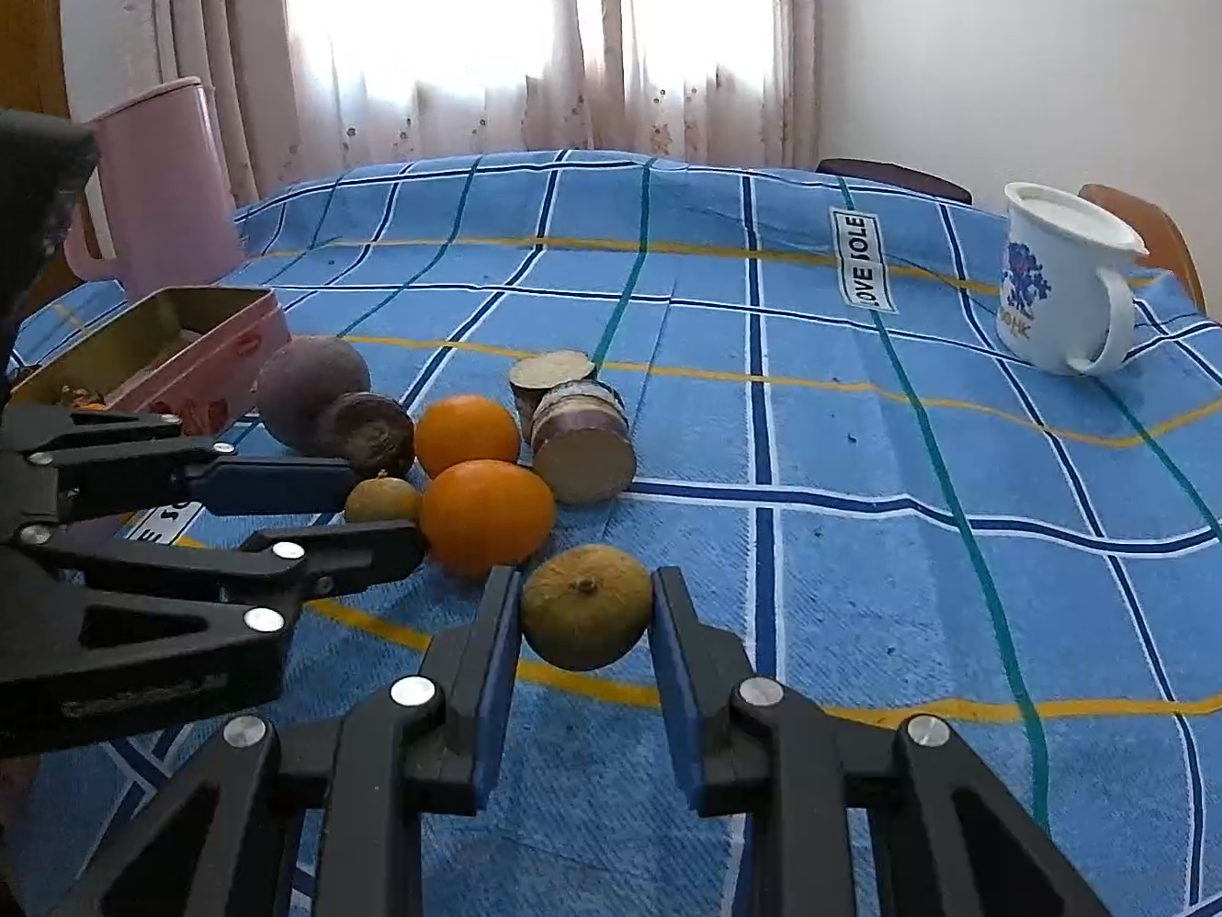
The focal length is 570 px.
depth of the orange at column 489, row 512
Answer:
Approximately 15.7 cm.
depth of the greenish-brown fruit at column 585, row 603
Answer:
Approximately 10.2 cm.
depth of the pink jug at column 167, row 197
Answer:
Approximately 39.1 cm.
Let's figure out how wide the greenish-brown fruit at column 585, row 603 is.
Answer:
Just about 2.5 cm.
